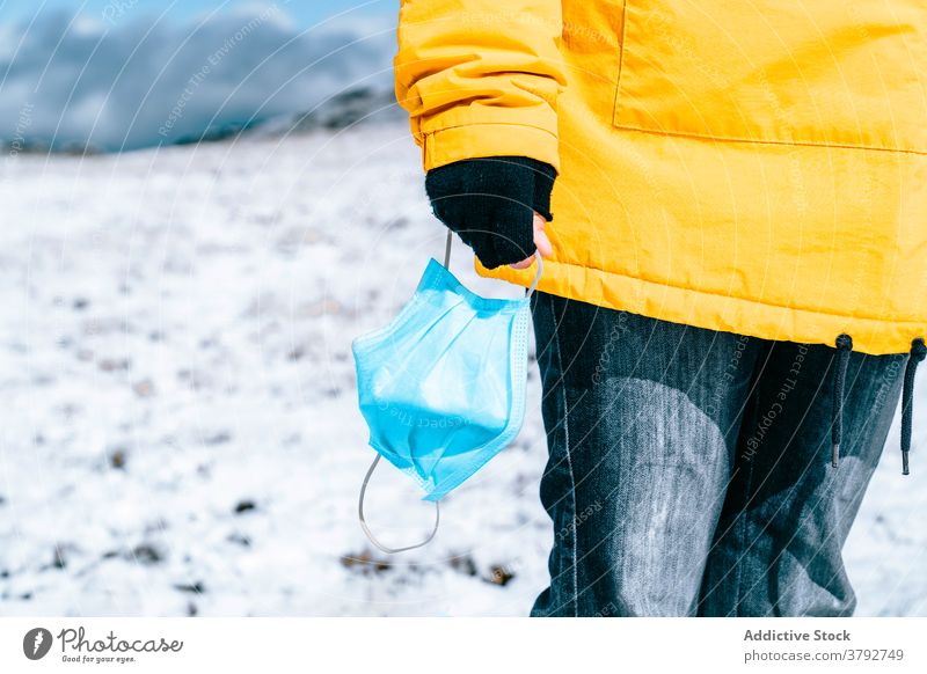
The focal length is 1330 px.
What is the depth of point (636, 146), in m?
1.06
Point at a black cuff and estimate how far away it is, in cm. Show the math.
Position in the image: (493, 204)
Edge pixels: (425, 189), (552, 217)
Size in pixels = √((552 - 425)² + (217 - 189)²) = 130 px
Actual size ≈ 9.8 cm
Depth = focal length × actual size / size in pixels = 1330 × 9.8 / 130 = 100.3 cm
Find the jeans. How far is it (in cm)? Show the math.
Position in the image: (699, 466)
Edge pixels: (546, 431), (859, 504)
Size in pixels = √((859 - 546)² + (504 - 431)²) = 321 px
Actual size ≈ 27.6 cm
Depth = focal length × actual size / size in pixels = 1330 × 27.6 / 321 = 114.4 cm
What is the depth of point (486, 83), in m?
0.98
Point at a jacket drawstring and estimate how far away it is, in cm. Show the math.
Position in the image: (839, 394)
Edge pixels: (833, 466), (844, 332)
Size in pixels = √((844 - 833)² + (466 - 332)²) = 134 px
Actual size ≈ 11.1 cm
Depth = focal length × actual size / size in pixels = 1330 × 11.1 / 134 = 110.2 cm
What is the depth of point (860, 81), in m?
1.02
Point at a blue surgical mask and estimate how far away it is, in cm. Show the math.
Position in the image: (443, 382)
Edge pixels: (389, 551), (538, 255)
Size in pixels = √((538 - 389)² + (551 - 255)²) = 331 px
Actual size ≈ 29.0 cm
Depth = focal length × actual size / size in pixels = 1330 × 29.0 / 331 = 116.5 cm
